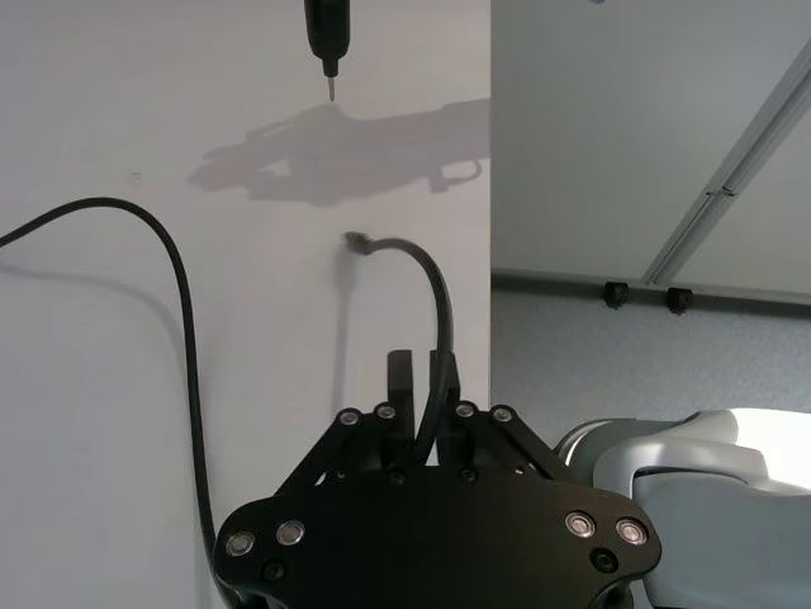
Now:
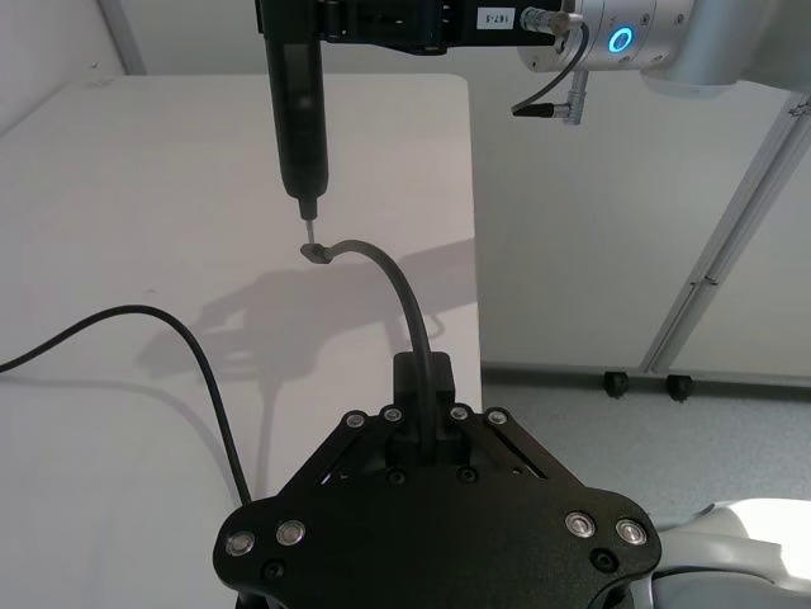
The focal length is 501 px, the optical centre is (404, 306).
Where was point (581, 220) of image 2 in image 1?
[599, 119]
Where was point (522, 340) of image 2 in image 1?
[526, 247]
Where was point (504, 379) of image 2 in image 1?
[505, 286]
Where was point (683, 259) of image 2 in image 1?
[703, 167]
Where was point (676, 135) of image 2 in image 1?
[717, 21]
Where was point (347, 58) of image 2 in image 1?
out of view
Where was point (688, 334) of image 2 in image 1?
[696, 246]
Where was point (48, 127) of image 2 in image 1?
out of view
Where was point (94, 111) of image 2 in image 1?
out of view
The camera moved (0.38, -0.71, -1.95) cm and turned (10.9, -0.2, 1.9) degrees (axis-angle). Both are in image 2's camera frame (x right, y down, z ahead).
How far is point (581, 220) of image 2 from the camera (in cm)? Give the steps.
Match in image 1: (599, 119)
Lens distortion: small
Corrected for the turn = (599, 119) rotated by (-10.9, 0.2, -1.9) degrees = (587, 215)
Disparity in x = 587 − 581 = 6 px, too small to triangulate
Depth by eye ≈ 89.3 cm
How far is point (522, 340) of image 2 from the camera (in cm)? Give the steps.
Match in image 1: (526, 247)
Lens distortion: small
Corrected for the turn = (526, 247) rotated by (-10.9, 0.2, -1.9) degrees = (527, 339)
Disparity in x = 527 − 522 = 5 px, too small to triangulate
Depth by eye ≈ 114.2 cm
